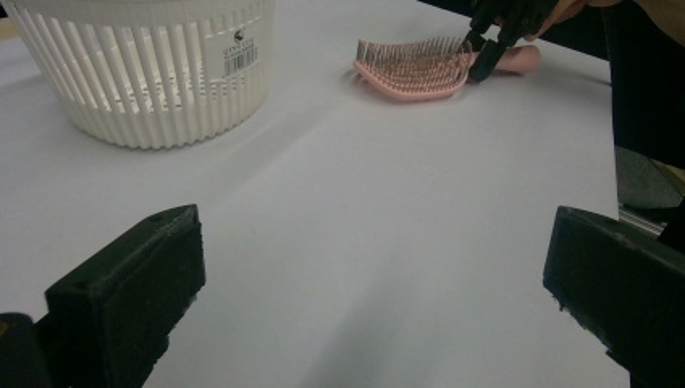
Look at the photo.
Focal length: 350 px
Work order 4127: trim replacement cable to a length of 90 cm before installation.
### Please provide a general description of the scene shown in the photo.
The photo shows a pale tabletop with a white slatted basket bearing a label at the upper left and a pink hairbrush at the upper right. A dark gripper is positioned at the hairbrush, and two dark jaws extend into view from the lower left and right edges.

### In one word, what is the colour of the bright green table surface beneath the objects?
White

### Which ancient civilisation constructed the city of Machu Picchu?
The Inca civilisation

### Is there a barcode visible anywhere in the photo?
Yes, a barcode is visible in the photo.

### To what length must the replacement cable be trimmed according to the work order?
The replacement cable must be trimmed to a length of 90 cm.

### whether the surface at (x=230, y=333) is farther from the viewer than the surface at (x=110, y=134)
no

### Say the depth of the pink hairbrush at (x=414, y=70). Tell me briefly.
13.9 inches.

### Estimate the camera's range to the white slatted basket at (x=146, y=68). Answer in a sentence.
I'd estimate 7.7 inches.

